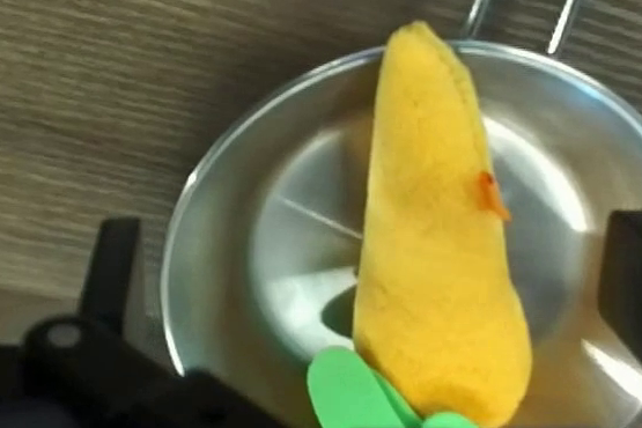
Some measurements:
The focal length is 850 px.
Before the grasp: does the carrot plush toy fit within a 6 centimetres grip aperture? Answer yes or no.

yes

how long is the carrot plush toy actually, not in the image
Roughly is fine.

9 centimetres

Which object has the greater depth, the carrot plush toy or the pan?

the pan

